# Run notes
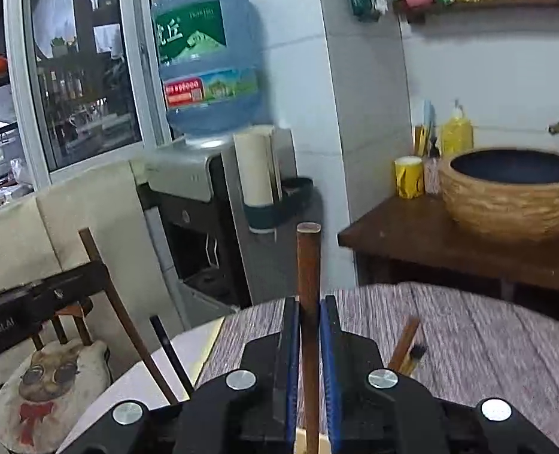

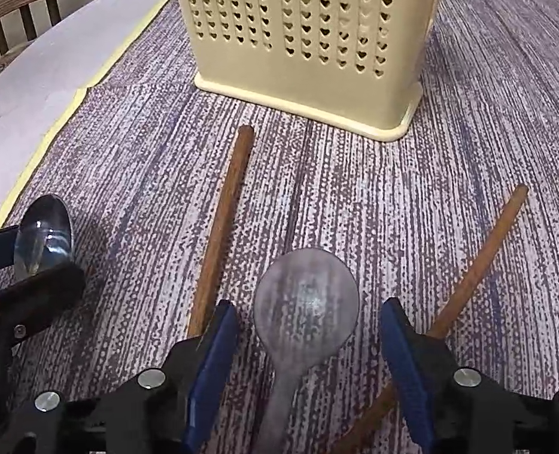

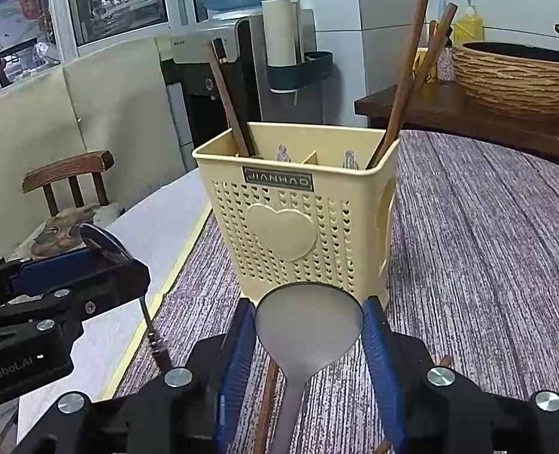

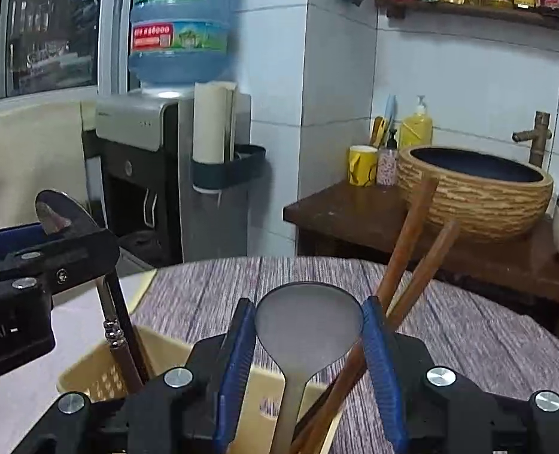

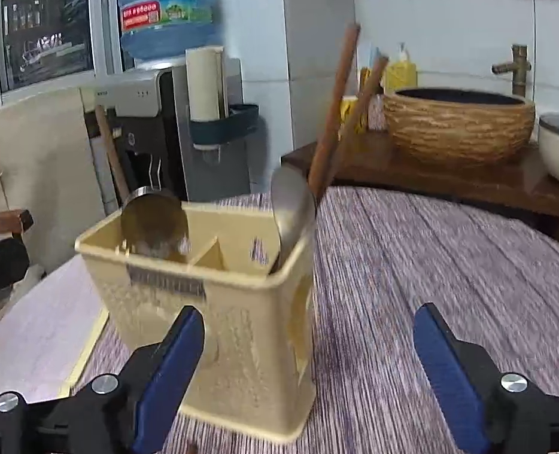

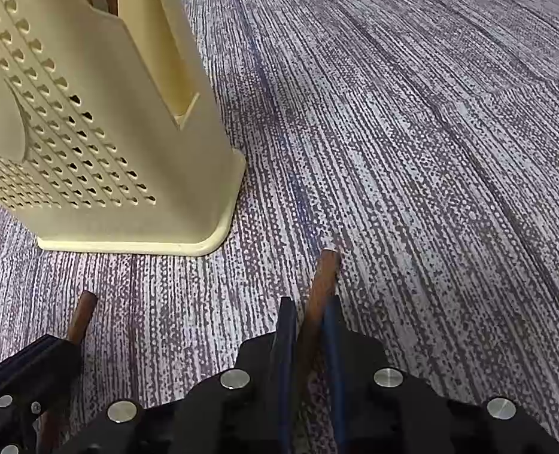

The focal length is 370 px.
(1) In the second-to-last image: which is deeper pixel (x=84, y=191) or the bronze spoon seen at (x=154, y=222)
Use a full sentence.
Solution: Looking at pixel (x=84, y=191) and the bronze spoon seen at (x=154, y=222), the one further back is pixel (x=84, y=191).
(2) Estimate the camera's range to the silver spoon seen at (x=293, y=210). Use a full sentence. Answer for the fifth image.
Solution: The silver spoon seen at (x=293, y=210) lies at roughly 7.1 in from the camera.
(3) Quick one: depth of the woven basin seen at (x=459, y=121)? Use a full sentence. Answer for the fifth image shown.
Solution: The z-distance from the camera to the woven basin seen at (x=459, y=121) is 25.1 in.
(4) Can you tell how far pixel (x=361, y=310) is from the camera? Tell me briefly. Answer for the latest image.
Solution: The z-distance from the camera to pixel (x=361, y=310) is 5.0 in.
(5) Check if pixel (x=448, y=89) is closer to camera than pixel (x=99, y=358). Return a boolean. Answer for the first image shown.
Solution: False
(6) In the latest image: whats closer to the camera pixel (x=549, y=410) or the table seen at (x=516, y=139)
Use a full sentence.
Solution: When pixel (x=549, y=410) and the table seen at (x=516, y=139) are compared by distance to the camera, the closer is pixel (x=549, y=410).
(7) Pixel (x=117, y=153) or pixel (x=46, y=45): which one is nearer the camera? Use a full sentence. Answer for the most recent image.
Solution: Out of pixel (x=117, y=153) and pixel (x=46, y=45), closest to the camera is pixel (x=46, y=45).
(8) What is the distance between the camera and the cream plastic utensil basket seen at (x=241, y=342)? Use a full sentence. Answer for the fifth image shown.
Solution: The z-distance from the camera to the cream plastic utensil basket seen at (x=241, y=342) is 7.4 in.
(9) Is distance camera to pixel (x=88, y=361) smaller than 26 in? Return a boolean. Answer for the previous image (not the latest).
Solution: True
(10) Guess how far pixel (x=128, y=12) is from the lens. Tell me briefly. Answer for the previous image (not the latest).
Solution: The z-distance from the camera to pixel (x=128, y=12) is 29.4 in.
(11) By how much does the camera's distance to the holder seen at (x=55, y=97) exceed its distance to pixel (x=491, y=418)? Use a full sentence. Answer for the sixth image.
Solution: From the viewpoint, the holder seen at (x=55, y=97) is farther than pixel (x=491, y=418) by approximately 1.2 in.
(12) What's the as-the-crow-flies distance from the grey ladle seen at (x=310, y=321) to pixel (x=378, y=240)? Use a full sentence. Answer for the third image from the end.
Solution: A straight line from the grey ladle seen at (x=310, y=321) to pixel (x=378, y=240) would be 25.4 in long.
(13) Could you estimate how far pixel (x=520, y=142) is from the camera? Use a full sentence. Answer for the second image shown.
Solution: Seen from the camera, pixel (x=520, y=142) lies at a depth of 6.7 in.
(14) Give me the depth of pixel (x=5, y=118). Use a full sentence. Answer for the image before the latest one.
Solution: The estimated depth of pixel (x=5, y=118) from the camera is 28.4 in.
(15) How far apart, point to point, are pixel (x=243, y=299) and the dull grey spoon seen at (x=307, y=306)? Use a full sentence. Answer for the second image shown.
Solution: The distance from pixel (x=243, y=299) to the dull grey spoon seen at (x=307, y=306) is 0.9 in.
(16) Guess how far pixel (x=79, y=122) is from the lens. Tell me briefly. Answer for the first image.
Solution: The z-distance from the camera to pixel (x=79, y=122) is 36.3 in.
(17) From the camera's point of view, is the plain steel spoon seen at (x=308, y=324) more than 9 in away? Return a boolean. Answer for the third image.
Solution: False
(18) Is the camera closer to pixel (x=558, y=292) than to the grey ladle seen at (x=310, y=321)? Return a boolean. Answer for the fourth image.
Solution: False
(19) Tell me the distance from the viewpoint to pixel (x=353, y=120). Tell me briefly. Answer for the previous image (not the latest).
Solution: The photo places pixel (x=353, y=120) at a depth of 7.5 in.
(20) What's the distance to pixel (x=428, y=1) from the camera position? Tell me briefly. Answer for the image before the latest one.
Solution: Pixel (x=428, y=1) appears at a camera distance of 35.3 in.
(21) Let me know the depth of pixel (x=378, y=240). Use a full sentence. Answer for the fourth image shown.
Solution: Seen from the camera, pixel (x=378, y=240) lies at a depth of 28.8 in.
